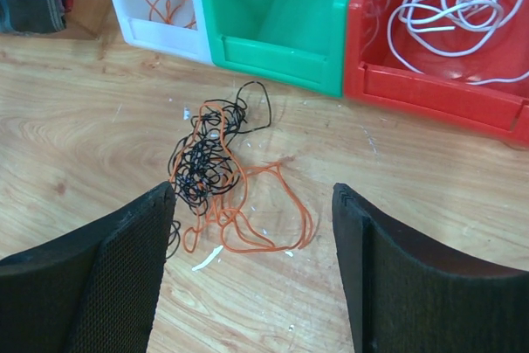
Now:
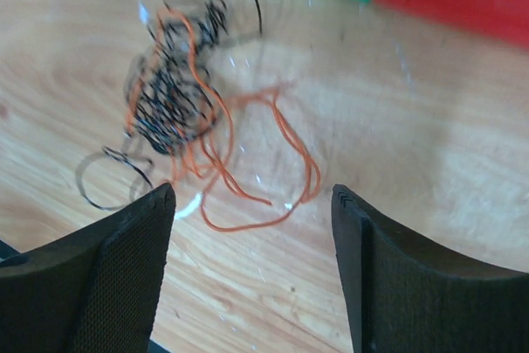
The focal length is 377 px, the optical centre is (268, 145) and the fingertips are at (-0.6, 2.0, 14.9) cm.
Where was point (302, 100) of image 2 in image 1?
[299, 169]
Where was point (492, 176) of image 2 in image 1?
[440, 218]
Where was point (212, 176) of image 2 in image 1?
[228, 229]
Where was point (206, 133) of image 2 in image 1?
[226, 192]
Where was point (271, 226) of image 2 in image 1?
[274, 271]
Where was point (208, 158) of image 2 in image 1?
[225, 215]
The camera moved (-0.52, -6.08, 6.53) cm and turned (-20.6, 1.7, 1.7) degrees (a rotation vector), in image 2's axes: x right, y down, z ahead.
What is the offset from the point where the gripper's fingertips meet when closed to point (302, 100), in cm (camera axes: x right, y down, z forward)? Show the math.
Same point in image 1: (299, 169)
Lens distortion: small
With the camera's turn undone = (299, 169) rotated by (20.6, -1.7, -1.7) degrees = (287, 29)
Parallax in y = 29 - 100 = -71 px
Pixels from centre = 29 - 145 = -116 px
Depth = (focal length * move down - pixels from centre * move ahead) / parallax = (377 * (-6.08) - (-116) * 6.53) / (-71) = (-2292.16 - (-757.48)) / (-71) = -1534.68 / (-71) = 21.6 cm
Right of the camera = (x - centre x) * depth / focal length = (302 - 268) * 21.6 / 377 = 1.9 cm
Down from the camera = (y - centre y) * depth / focal length = (100 - 145) * 21.6 / 377 = -2.6 cm
From the fingertips = (right, down, depth) - fingertips = (1.9, -2.6, 21.6) - (-0.6, 2.0, 14.9) = (2.5, -4.6, 6.7) cm
Is that point where the fingertips would close? no
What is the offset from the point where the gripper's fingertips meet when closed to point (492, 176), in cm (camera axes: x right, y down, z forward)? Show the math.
Same point in image 1: (440, 218)
Lens distortion: small
With the camera's turn undone = (440, 218) rotated by (20.6, -1.7, -1.7) degrees = (426, 76)
Parallax in y = 76 - 176 = -100 px
Pixels from centre = 76 - 145 = -69 px
Depth = (focal length * move down - pixels from centre * move ahead) / parallax = (377 * (-6.08) - (-69) * 6.53) / (-100) = (-2292.16 - (-450.57)) / (-100) = -1841.59 / (-100) = 18.4 cm
Right of the camera ≈ 11.1 cm
Down from the camera ≈ 1.6 cm
From the fingertips = (right, down, depth) - fingertips = (11.1, 1.6, 18.4) - (-0.6, 2.0, 14.9) = (11.7, -0.4, 3.5) cm
Is that point where the fingertips would close? no
